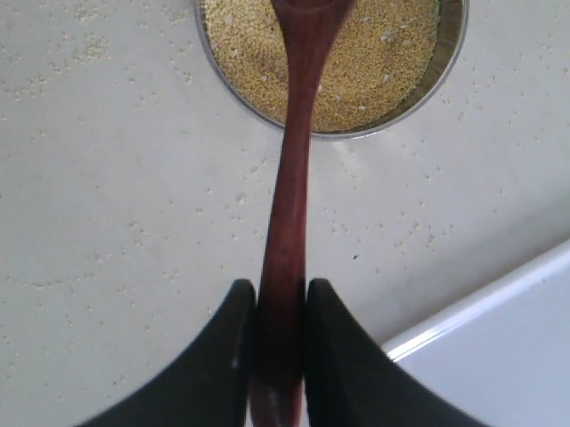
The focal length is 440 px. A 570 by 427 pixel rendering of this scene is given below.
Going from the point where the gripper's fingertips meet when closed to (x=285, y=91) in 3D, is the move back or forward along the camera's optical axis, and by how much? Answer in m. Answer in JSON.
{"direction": "forward", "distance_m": 0.115}

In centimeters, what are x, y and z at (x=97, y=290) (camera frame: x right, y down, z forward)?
(-11.5, 5.9, 27.4)

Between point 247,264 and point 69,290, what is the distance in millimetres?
110

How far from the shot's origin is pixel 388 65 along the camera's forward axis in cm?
24.4

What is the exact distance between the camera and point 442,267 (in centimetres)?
29.3

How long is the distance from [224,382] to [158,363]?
0.232 metres

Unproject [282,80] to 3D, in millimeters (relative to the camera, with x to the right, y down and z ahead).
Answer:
(0, -62, 239)

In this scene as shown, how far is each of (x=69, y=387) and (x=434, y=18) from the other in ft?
1.003

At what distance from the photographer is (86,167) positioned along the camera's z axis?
27.2 cm

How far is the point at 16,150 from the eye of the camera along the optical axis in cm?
26.8

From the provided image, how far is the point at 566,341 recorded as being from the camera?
301 millimetres

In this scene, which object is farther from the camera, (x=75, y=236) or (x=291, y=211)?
(x=75, y=236)

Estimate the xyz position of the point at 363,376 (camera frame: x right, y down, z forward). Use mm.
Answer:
(13, 30, 74)

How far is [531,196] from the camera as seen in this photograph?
0.976 feet

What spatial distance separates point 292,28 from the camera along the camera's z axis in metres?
0.128

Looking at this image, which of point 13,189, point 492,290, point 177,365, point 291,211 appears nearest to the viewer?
point 177,365

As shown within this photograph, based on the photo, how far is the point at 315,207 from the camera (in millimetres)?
284

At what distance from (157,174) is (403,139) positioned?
0.524 feet

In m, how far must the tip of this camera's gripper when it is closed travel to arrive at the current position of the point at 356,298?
0.179

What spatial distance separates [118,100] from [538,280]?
0.977 feet

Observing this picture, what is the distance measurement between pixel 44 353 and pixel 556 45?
385mm

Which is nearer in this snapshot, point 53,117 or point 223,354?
point 223,354

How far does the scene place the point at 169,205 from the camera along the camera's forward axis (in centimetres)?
27.6

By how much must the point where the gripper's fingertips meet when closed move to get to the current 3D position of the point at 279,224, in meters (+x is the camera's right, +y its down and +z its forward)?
(0.000, -0.025, -0.012)

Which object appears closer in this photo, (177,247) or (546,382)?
(177,247)

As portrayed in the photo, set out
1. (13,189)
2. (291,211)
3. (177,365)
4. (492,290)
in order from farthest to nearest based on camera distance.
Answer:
(492,290)
(13,189)
(291,211)
(177,365)

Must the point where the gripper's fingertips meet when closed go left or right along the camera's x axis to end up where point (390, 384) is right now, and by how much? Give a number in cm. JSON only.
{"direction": "right", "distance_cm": 1.8}
